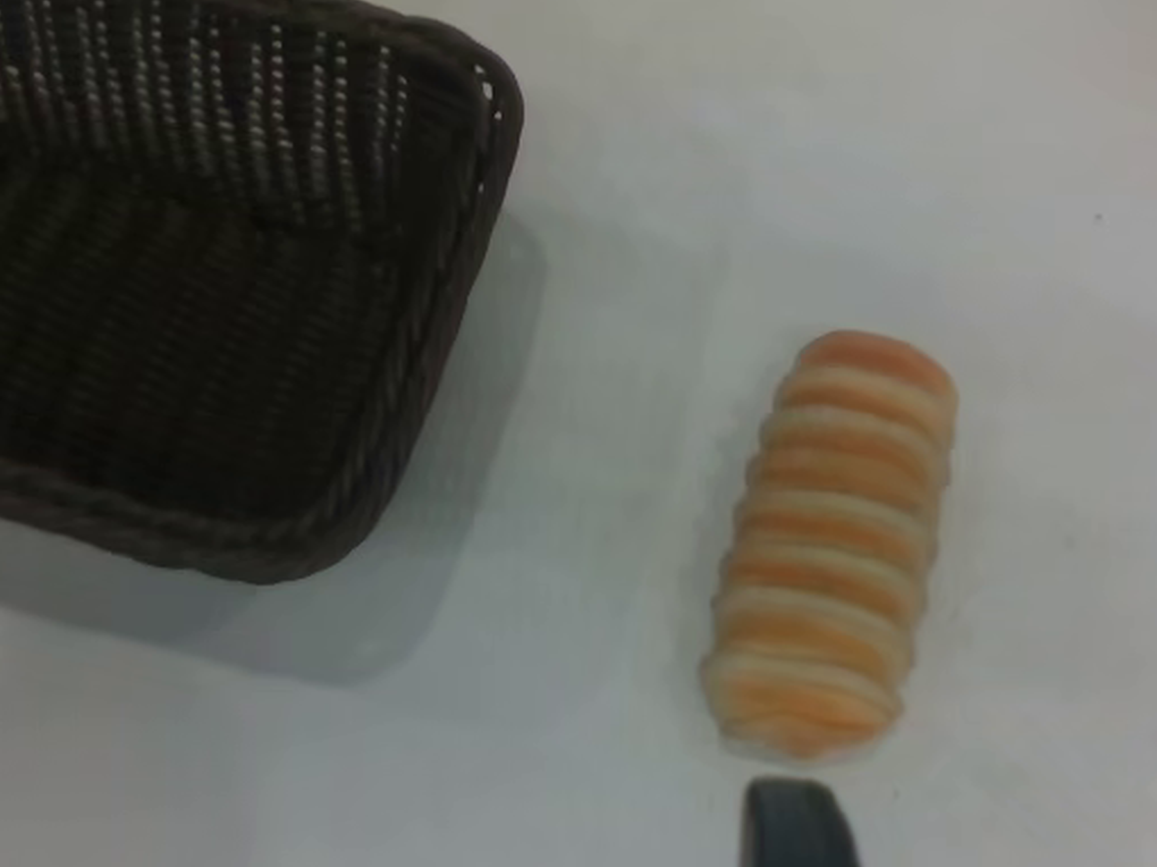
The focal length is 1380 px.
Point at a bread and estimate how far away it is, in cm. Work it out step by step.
Position in the image: (838, 545)
Edge pixels: (786, 754), (879, 336)
Apparent size = √((879 − 786)² + (754 − 336)²) = 428 px
Physical size ≈ 14.5 cm
Depth = focal length × physical size / apparent size = 1380 × 14.5 / 428 = 46.8 cm
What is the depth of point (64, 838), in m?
0.44
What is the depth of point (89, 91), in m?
0.51
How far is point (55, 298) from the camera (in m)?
0.52
